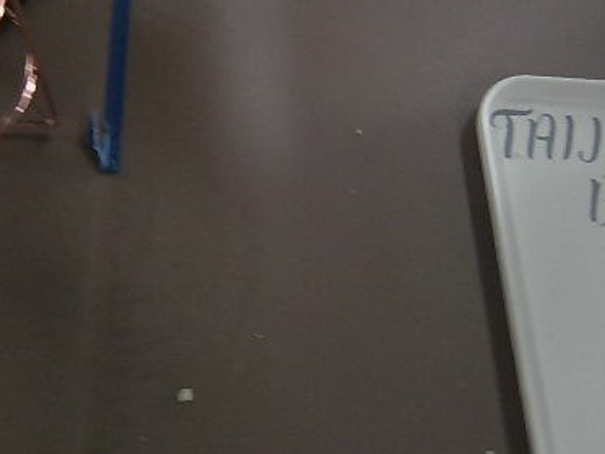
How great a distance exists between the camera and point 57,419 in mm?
358

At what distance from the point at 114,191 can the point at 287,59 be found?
0.422ft

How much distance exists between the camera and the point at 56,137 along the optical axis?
40.3cm

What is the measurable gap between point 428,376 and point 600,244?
0.12m

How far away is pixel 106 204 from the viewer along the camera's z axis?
0.40 meters

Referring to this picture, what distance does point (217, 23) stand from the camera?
0.44 m

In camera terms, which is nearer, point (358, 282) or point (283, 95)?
point (358, 282)

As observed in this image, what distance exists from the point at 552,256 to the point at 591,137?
7.8 cm

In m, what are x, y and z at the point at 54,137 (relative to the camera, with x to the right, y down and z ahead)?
(-0.133, -0.048, 0.403)

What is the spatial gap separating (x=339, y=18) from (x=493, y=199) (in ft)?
0.48

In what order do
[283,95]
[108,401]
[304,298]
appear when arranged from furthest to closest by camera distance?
[283,95] > [304,298] > [108,401]

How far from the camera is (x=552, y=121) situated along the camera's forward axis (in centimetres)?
44.1

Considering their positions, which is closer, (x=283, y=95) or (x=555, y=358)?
(x=555, y=358)

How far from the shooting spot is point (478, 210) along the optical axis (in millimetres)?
422

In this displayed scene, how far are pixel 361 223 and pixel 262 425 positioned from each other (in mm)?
120

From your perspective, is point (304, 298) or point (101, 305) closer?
point (101, 305)

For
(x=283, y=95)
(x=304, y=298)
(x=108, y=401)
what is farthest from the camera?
(x=283, y=95)

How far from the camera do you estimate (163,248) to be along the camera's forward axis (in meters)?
0.40

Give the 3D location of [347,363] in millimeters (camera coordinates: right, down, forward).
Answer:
(23, 71, 396)

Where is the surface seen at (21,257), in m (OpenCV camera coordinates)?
(-0.140, 0.015, 0.379)

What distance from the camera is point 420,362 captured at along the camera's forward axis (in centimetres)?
39.5

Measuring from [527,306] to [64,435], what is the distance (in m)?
0.24

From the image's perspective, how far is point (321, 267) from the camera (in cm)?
41.4
